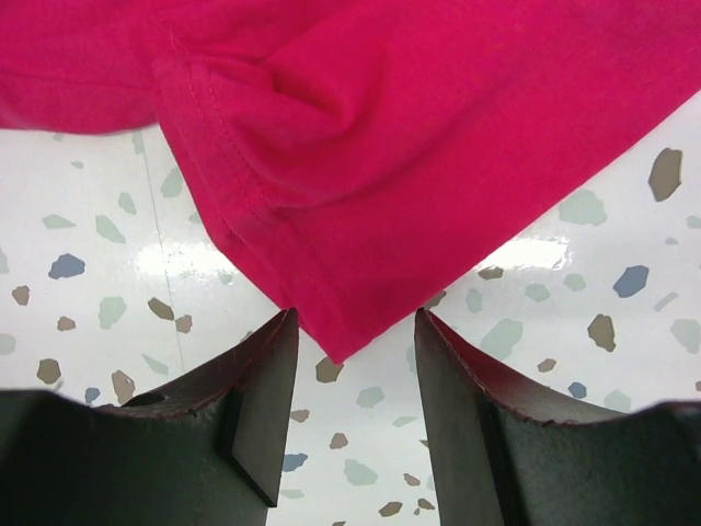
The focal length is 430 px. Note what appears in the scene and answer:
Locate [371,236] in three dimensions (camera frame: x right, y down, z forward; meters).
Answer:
(0.005, -0.014, 0.183)

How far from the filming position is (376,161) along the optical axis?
163mm

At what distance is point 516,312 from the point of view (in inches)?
7.59

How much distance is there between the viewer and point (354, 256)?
0.19 m

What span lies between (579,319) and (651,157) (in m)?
0.07

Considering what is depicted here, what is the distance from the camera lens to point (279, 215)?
0.565 ft

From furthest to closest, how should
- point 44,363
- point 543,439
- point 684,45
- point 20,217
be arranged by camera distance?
point 44,363
point 20,217
point 684,45
point 543,439

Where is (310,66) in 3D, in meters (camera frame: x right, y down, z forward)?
(-0.017, -0.072, 0.151)

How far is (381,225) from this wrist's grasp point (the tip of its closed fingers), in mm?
50

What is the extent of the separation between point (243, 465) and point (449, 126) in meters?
0.14

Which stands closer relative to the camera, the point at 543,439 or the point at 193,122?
the point at 543,439

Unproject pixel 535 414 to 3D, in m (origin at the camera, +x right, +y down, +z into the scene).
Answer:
(0.025, 0.021, 0.062)

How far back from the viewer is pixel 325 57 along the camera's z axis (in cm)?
15.2

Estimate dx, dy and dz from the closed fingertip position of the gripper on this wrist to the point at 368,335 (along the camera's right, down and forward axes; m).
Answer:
(0.006, 0.012, 0.047)

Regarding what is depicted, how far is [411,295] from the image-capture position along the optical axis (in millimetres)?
190

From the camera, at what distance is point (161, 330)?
0.683 ft

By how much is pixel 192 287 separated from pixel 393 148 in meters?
0.11

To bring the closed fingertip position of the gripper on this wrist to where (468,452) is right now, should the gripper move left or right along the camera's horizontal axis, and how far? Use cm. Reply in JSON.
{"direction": "right", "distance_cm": 2.1}

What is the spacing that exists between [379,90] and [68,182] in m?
0.14

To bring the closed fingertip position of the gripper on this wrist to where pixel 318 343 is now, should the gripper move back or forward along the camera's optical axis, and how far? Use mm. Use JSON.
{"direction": "forward", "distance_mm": 49}

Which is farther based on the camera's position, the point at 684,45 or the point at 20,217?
the point at 20,217

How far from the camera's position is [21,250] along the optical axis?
20.0 centimetres

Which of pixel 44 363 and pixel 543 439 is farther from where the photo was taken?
pixel 44 363

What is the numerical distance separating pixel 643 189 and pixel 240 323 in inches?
7.24

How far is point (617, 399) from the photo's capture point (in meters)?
0.20

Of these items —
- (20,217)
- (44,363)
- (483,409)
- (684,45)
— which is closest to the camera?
(483,409)

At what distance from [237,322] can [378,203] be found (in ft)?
0.29
